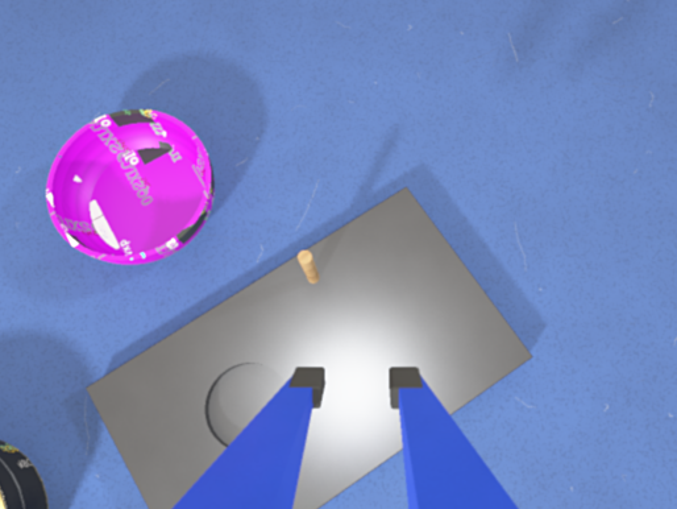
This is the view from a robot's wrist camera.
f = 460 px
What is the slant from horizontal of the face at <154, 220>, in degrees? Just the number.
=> 0
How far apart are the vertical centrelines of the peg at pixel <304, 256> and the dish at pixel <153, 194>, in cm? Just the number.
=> 10.2
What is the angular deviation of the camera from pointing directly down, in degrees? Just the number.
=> 18
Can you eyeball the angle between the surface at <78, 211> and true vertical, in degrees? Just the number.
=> 29
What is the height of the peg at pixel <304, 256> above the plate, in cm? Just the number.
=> 3.6
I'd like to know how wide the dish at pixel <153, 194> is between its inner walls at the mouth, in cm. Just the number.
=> 7.6
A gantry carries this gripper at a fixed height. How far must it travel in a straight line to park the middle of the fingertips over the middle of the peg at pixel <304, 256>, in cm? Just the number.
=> 5.8
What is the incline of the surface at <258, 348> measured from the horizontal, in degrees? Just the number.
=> 0
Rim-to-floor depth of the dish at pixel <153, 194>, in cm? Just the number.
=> 2.1
